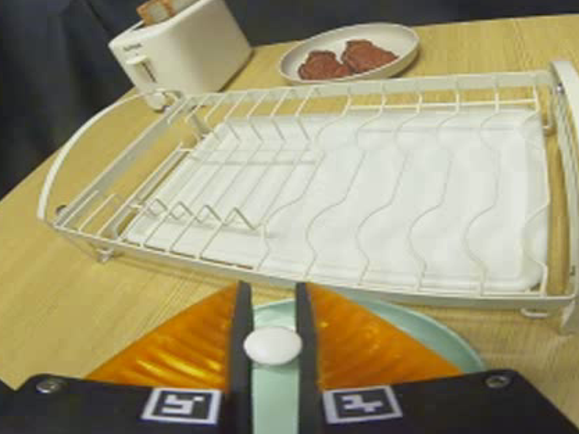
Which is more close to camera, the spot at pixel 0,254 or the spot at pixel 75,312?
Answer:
The spot at pixel 75,312
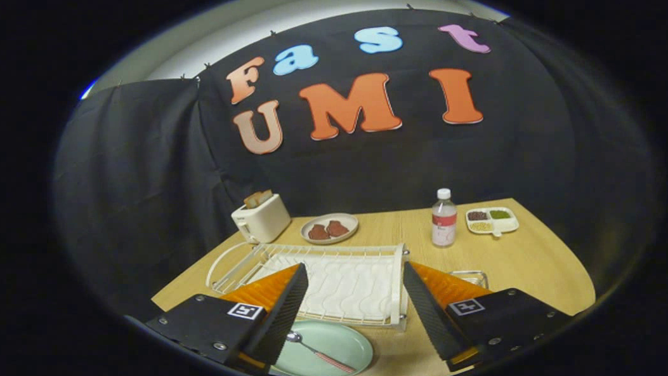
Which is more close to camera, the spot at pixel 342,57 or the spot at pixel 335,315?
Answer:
The spot at pixel 335,315
